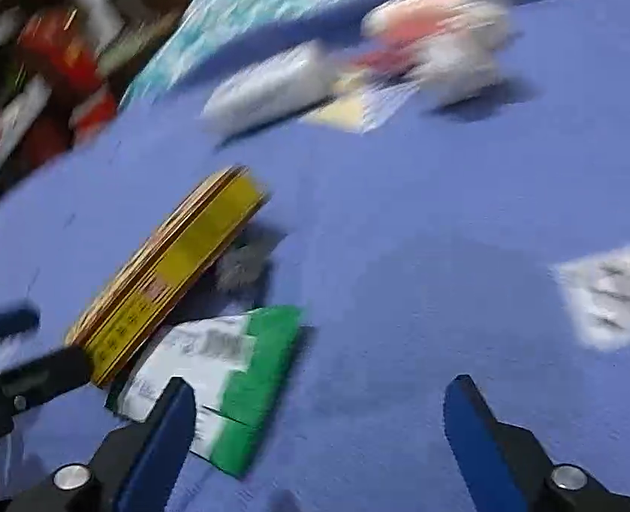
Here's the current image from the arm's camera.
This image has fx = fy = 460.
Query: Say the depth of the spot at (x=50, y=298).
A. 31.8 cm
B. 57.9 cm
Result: A.
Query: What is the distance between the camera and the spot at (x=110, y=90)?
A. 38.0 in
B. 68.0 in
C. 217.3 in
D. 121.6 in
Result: B.
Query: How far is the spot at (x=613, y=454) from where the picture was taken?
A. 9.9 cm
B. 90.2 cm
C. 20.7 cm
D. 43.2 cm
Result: A.
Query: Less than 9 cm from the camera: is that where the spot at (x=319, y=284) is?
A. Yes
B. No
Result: B.
